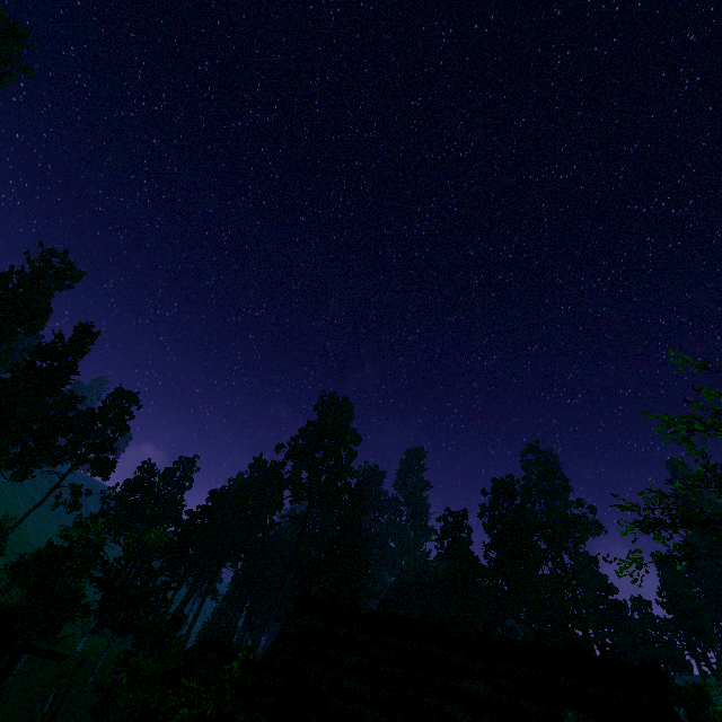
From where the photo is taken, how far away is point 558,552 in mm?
66500

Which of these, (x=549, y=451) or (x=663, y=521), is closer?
(x=663, y=521)

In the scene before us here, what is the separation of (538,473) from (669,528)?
7266cm

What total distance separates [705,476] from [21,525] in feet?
367

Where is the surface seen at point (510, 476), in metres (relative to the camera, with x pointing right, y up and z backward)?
(29.42, -22.76, -71.06)

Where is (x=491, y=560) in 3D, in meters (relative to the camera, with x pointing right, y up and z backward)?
(24.36, -37.23, -67.50)

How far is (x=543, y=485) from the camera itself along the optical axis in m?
75.0

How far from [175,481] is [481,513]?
60939 mm

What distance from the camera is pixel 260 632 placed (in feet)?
180

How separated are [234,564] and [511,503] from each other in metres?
55.2

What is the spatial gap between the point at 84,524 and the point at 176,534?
62.6 feet

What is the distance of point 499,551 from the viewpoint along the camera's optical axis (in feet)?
211

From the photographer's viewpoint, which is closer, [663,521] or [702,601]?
[663,521]

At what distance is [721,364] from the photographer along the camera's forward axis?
10.7 m

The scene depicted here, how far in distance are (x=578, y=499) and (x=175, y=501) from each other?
8217 centimetres

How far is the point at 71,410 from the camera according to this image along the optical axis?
54.1 m

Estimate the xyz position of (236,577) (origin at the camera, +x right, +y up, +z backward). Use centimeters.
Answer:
(-2187, -3791, -6334)

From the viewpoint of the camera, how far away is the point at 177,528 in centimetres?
5928

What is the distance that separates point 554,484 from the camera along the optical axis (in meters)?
74.6

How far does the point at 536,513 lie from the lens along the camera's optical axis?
7344 cm
